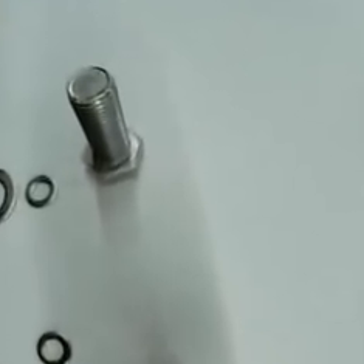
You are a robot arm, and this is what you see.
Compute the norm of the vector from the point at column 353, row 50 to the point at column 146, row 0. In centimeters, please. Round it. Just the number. 17
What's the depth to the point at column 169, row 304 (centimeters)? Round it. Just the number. 15
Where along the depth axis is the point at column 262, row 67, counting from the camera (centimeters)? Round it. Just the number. 21
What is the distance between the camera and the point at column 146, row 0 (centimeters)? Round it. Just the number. 24
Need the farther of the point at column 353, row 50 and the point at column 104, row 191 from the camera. point at column 353, row 50
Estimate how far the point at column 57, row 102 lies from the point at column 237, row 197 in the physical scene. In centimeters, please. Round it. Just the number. 12
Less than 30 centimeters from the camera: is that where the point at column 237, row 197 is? Yep
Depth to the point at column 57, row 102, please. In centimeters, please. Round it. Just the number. 20
